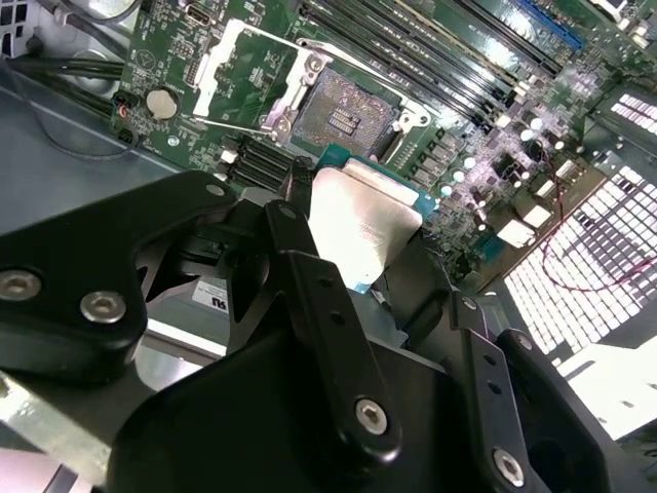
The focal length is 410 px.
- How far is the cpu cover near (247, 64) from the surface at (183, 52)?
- 42 mm
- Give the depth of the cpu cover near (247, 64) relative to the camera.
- 262 mm
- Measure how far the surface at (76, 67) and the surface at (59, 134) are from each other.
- 48 mm
